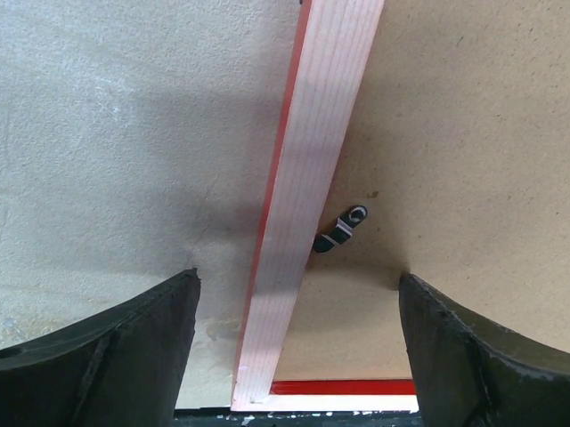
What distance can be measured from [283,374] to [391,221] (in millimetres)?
108

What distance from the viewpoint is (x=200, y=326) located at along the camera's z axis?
6.87 inches

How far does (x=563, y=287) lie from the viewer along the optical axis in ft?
0.563

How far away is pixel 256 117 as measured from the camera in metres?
0.117

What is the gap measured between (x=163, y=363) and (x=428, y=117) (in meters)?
0.110

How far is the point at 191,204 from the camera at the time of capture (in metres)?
0.135

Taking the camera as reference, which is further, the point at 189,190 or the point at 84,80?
the point at 189,190

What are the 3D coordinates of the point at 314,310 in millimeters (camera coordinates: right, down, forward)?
(14, 44, 172)

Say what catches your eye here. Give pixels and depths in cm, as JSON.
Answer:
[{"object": "small metal clip", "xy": [341, 229], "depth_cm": 14.2}]

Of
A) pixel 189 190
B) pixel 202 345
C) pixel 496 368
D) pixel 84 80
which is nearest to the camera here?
pixel 496 368

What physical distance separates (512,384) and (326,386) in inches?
6.44

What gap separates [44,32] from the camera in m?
0.102

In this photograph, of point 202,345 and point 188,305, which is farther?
point 202,345

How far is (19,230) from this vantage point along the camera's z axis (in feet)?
0.457

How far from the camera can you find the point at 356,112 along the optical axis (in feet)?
0.384

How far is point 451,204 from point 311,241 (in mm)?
55

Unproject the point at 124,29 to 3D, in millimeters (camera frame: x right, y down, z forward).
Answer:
(-41, -47, 102)

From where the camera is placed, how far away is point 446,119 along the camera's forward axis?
119 millimetres
